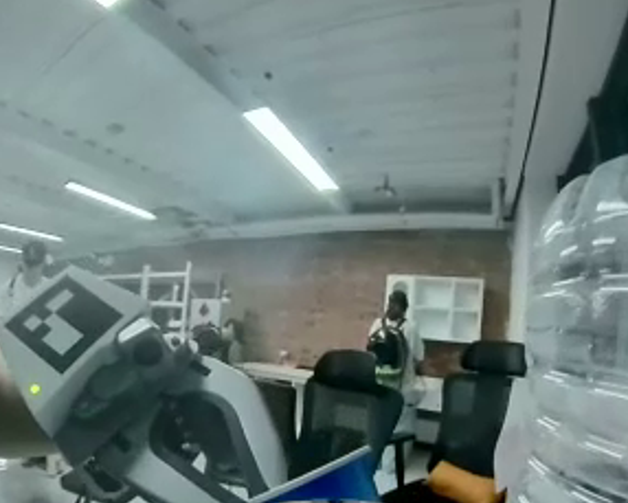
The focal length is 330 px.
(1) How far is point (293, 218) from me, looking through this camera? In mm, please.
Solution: It's about 4041mm away.
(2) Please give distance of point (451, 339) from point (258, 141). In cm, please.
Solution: roughly 261.9cm
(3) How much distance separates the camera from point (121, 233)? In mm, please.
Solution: Around 5124mm.
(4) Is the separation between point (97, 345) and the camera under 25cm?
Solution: Yes
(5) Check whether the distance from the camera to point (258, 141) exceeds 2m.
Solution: Yes
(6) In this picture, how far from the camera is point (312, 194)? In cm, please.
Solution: Roughly 385.8cm.
